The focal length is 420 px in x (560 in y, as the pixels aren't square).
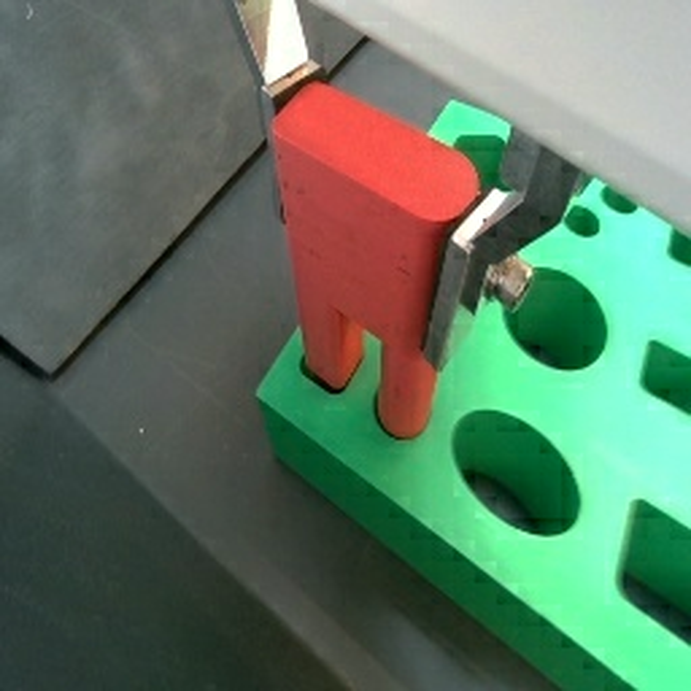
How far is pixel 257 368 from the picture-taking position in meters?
0.276

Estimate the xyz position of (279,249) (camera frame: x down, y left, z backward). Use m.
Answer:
(-0.057, 0.045, -0.326)

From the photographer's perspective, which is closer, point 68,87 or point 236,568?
point 236,568

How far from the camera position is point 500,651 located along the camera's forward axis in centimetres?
19.3

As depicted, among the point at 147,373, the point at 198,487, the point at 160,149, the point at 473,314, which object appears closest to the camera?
the point at 473,314

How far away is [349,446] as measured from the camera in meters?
0.193

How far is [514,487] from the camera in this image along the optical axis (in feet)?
0.732

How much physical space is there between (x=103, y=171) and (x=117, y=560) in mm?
202

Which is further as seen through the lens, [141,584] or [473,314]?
[141,584]

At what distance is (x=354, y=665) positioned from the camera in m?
0.194

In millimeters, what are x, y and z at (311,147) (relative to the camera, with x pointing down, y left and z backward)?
(-44, 7, -123)

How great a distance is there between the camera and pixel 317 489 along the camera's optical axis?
0.235 meters

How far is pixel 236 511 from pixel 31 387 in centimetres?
16.3

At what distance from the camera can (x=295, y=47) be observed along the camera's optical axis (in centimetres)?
13.6

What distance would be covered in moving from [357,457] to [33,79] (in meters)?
0.283

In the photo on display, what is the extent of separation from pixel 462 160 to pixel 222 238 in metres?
0.253

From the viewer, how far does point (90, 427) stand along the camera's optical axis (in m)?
0.262

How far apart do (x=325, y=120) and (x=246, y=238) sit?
21.8 centimetres

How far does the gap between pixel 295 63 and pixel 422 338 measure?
80 mm

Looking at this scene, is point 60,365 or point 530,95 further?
point 60,365

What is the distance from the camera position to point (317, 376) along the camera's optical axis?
22.4 cm

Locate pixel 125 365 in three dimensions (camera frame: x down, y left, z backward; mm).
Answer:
(9, 142, -282)

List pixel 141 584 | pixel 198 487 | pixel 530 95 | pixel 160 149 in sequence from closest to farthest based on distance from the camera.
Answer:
pixel 530 95 < pixel 141 584 < pixel 198 487 < pixel 160 149
